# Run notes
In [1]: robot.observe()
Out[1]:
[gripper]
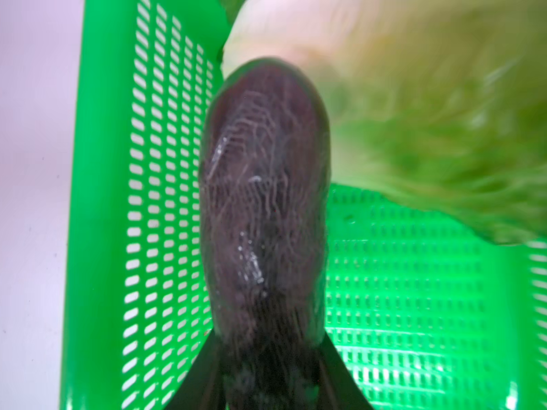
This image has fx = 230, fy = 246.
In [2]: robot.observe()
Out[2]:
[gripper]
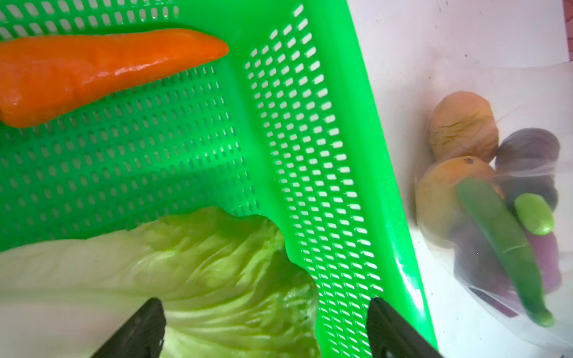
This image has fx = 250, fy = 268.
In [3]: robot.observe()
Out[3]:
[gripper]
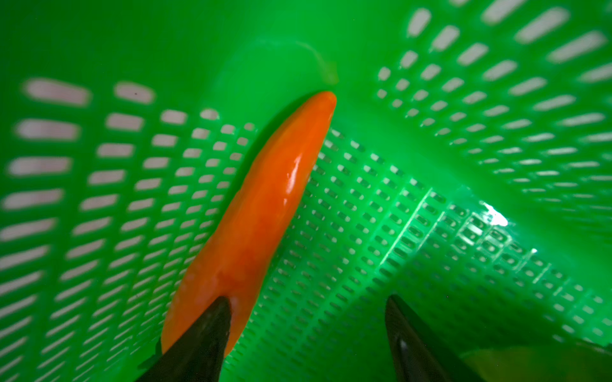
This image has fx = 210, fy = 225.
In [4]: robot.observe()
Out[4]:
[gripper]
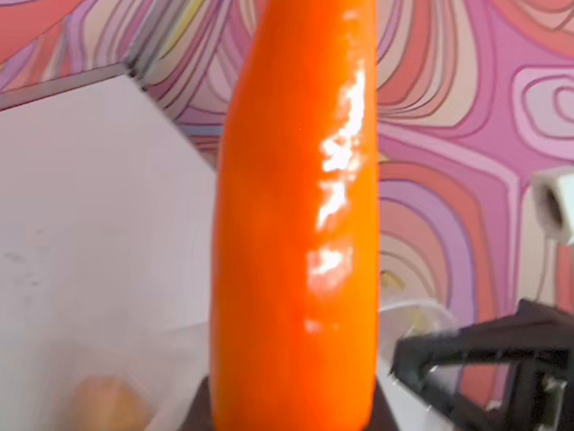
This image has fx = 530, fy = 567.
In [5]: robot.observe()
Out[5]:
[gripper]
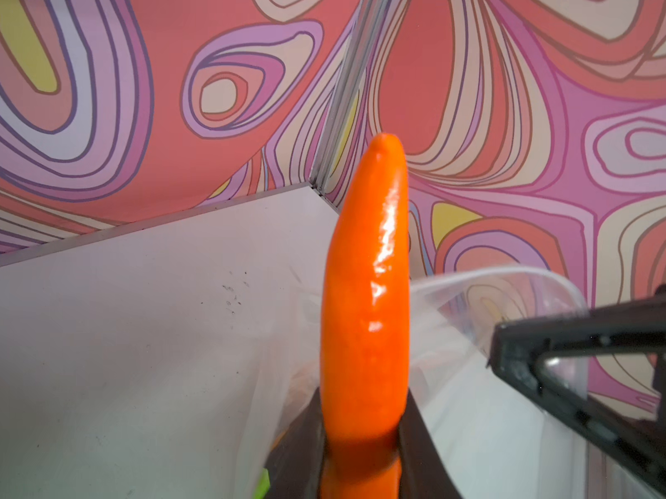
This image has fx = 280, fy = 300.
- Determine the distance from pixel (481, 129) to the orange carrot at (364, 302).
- Around 19.4 in
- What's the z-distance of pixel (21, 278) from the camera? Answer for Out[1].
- Around 8.3 in
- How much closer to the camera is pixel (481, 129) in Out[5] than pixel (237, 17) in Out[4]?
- 10.7 in
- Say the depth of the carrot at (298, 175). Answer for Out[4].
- Around 2.8 in
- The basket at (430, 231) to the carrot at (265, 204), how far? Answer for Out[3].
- Around 3.4 in
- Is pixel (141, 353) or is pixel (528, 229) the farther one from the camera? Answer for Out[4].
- Pixel (528, 229)
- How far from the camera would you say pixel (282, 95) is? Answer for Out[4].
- Around 2.8 in
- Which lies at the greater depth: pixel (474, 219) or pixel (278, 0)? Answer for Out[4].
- Pixel (474, 219)
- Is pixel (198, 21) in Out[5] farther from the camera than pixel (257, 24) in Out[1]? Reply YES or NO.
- YES
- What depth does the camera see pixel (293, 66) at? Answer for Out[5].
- Around 20.0 in
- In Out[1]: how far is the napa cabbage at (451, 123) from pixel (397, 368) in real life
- Around 6.3 in
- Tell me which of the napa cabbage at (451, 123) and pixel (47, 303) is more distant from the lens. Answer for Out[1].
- Pixel (47, 303)
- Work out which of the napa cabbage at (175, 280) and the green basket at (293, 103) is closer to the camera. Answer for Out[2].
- The napa cabbage
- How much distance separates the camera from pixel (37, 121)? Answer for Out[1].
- Around 8.7 in
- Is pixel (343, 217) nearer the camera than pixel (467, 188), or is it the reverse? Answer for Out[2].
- Pixel (343, 217)
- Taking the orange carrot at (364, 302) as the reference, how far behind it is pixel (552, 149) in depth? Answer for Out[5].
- Around 12.5 in
